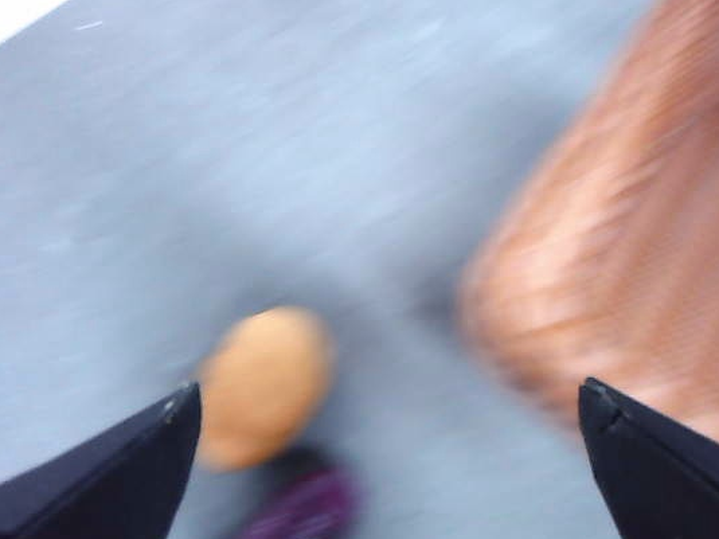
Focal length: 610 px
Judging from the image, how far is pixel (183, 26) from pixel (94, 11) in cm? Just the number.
9.1

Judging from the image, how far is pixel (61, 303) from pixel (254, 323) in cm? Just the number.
17.2

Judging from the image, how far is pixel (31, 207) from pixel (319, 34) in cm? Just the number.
26.7

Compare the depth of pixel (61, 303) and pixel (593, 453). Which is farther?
pixel (61, 303)

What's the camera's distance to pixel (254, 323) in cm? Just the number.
35.1

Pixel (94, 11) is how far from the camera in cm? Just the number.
57.3

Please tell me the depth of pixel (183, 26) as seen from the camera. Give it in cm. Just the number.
55.1

